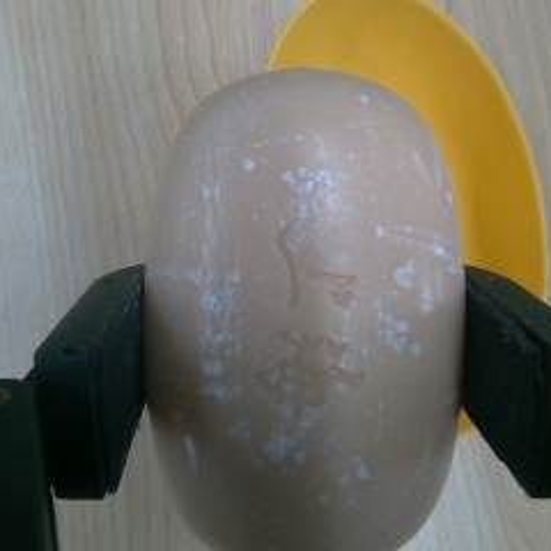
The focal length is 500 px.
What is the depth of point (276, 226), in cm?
7.5
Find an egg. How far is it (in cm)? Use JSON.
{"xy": [304, 290], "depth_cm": 7.4}
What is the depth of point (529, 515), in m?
0.182
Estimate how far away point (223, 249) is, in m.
0.077
